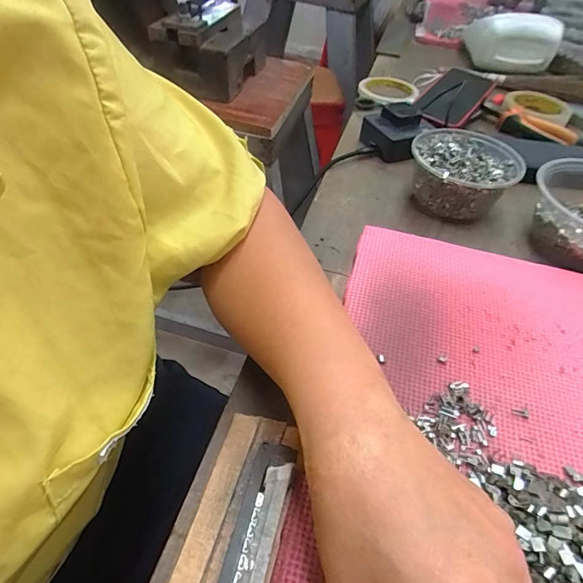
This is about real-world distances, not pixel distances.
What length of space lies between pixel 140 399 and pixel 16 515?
76 mm

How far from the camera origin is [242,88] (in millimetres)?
717

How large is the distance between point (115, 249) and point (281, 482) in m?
0.151

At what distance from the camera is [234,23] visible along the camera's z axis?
699 mm

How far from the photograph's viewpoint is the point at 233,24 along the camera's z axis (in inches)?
27.56

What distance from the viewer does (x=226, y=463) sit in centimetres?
25.9

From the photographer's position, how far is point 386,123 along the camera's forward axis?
523 mm

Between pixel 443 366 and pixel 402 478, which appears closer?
pixel 402 478

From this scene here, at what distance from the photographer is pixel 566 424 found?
278mm

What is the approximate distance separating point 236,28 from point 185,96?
529 millimetres

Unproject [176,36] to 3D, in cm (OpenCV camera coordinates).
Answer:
(-17.9, -39.6, 63.7)

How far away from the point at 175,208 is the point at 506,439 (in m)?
0.262

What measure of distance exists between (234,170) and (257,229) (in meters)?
0.042

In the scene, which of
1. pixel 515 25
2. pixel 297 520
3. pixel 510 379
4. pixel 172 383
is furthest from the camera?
pixel 515 25

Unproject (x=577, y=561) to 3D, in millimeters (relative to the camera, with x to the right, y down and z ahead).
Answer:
(137, 129, 196)

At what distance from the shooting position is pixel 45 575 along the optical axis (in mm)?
290

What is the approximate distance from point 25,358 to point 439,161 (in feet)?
1.284

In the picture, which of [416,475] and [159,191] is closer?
[416,475]

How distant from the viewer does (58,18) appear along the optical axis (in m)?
0.162

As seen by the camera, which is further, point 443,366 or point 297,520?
point 443,366

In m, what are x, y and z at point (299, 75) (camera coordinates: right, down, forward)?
(0.016, -0.405, 0.768)

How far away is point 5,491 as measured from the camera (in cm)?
18.2

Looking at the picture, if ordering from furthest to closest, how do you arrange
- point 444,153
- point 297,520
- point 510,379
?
point 444,153 > point 510,379 > point 297,520
